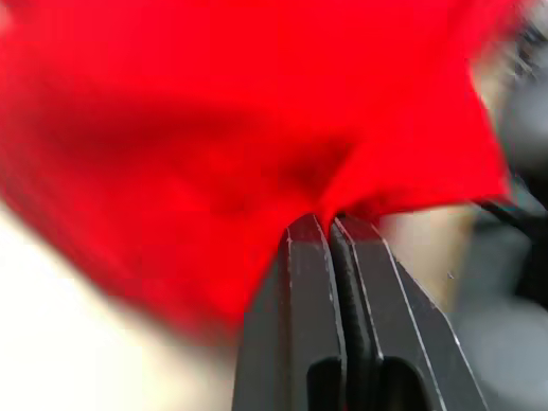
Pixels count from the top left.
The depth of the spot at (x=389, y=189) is 0.095 meters.
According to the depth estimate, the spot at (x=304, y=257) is 0.070 meters from the camera.
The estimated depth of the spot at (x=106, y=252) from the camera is 0.122 meters.
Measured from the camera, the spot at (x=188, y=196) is 0.115 meters away.
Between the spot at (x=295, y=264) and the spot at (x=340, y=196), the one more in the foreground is the spot at (x=295, y=264).
